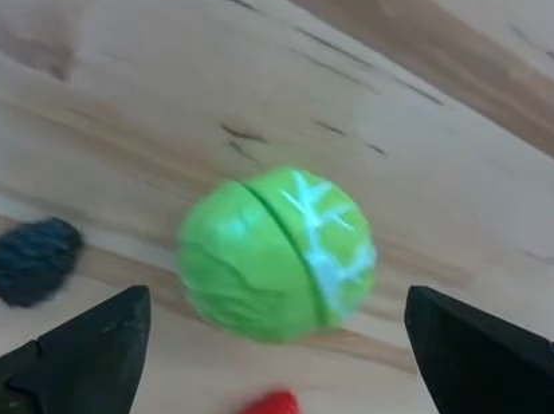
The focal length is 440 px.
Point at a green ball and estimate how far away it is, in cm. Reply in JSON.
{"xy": [275, 253], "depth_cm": 10.1}
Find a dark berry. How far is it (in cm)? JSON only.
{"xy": [32, 261], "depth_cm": 11.6}
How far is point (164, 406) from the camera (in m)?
0.169
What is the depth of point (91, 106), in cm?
11.7
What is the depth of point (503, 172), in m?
0.144
